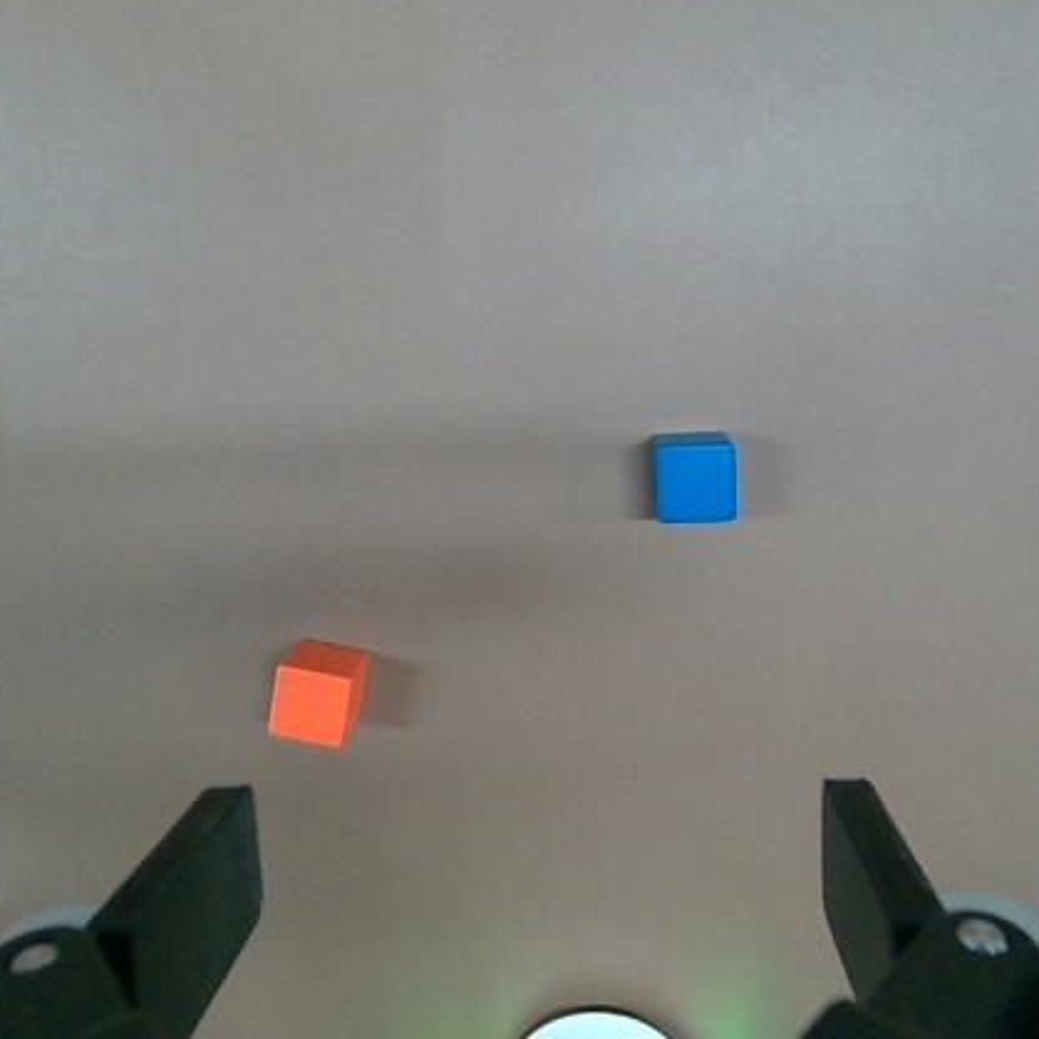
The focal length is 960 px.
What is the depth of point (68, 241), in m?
0.623
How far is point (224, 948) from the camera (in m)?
0.135
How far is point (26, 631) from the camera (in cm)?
67.1
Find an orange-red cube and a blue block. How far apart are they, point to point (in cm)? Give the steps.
Orange-red cube: at (318, 690), depth ≈ 62.2 cm
Blue block: at (693, 462), depth ≈ 59.0 cm
Offset across the image ≈ 28.2 cm
Depth offset = 62.2 - 59.0 = 3.2 cm
Total distance = √(offset across the image² + depth offset²) = √(28.2² + 3.2²) = 28.4 cm
